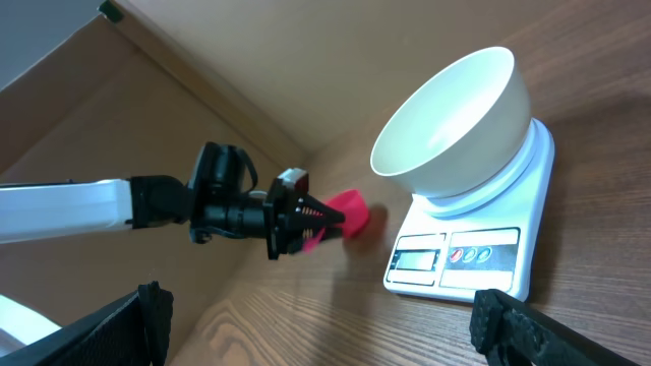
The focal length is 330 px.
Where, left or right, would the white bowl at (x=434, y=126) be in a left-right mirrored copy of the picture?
left

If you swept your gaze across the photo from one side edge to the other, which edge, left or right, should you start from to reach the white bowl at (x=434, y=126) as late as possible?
left

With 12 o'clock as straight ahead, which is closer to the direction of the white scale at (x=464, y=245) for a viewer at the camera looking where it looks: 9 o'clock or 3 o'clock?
3 o'clock

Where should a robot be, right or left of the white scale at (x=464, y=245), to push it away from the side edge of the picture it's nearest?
right

